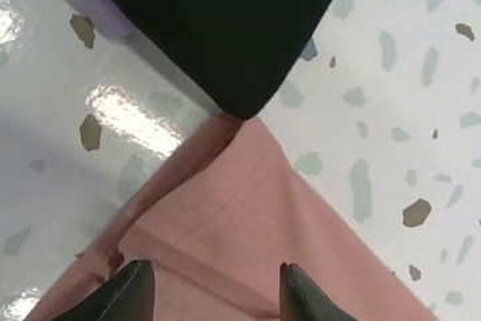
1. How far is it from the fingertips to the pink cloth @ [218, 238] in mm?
Distance is 76 mm.
